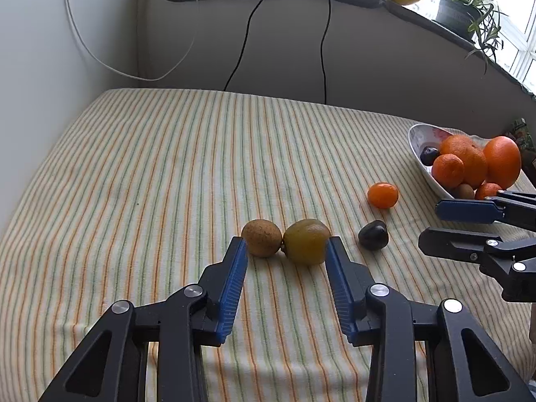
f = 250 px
Input: I want the one farther from the camera, the potted plant at (458, 11) or the brown kiwi at (262, 237). Answer in a sentence.
Output: The potted plant is more distant.
Input: What would you say the width of the dark plum at (373, 234) is? No need to be exact. Answer in a sentence.
Output: It's about 24 millimetres across.
Input: Depth to the dark plum at (373, 234), please. No need to be exact. Answer in a sentence.
Output: It's roughly 178 millimetres from the lens.
Input: Which is more close to camera, the yellow-green plum at (306, 241) or the small orange kumquat at (382, 195)? Tell me briefly.
Output: The yellow-green plum, it seems.
